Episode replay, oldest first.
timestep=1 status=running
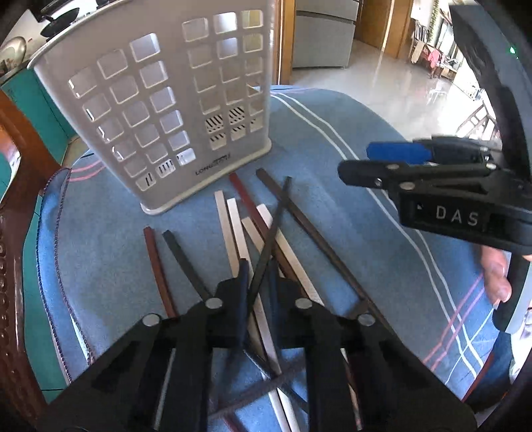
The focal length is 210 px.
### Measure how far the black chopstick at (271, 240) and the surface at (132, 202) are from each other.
~11.8 cm

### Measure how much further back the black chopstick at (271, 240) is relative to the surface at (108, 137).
~4.7 cm

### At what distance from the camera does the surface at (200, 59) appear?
~7.6 cm

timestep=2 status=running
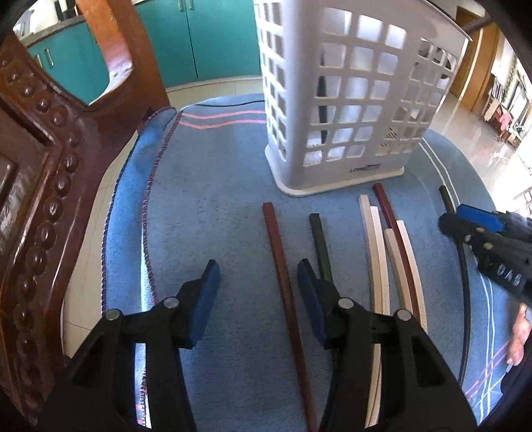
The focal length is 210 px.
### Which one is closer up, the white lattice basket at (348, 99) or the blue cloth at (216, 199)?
the white lattice basket

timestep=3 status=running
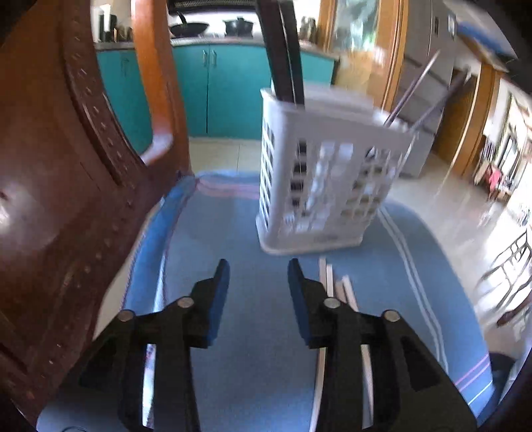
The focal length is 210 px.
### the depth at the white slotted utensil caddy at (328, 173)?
~16.4 cm

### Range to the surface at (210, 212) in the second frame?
~14.1 cm

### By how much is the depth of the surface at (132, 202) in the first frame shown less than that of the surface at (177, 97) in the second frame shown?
94.5 cm

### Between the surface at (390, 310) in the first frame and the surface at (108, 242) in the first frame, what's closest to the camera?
the surface at (390, 310) in the first frame

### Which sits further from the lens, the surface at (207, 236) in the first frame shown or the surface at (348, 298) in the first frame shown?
the surface at (207, 236) in the first frame shown

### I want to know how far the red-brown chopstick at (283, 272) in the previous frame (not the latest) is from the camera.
~12.1 cm

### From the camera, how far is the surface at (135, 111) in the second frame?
~12.0 cm

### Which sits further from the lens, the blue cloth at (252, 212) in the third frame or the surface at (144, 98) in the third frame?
the surface at (144, 98) in the third frame

